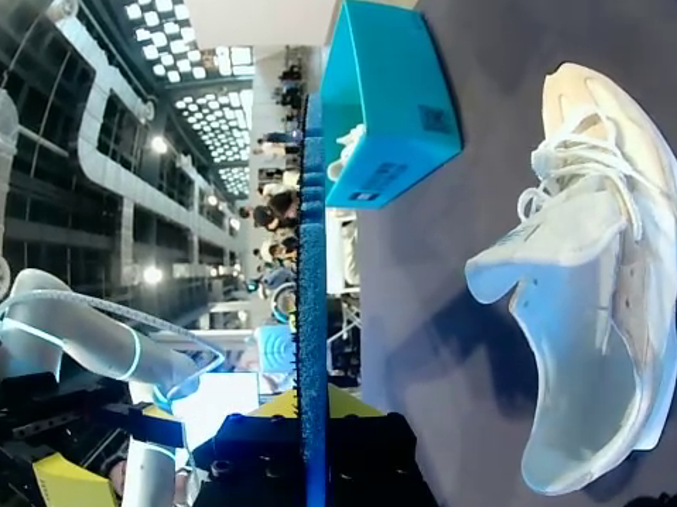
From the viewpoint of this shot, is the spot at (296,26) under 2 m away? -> No.
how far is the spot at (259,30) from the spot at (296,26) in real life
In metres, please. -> 0.68 m.
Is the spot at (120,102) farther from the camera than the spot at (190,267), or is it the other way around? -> The spot at (190,267).
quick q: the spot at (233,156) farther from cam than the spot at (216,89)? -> Yes.
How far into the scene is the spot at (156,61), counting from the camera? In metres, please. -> 4.99 m.
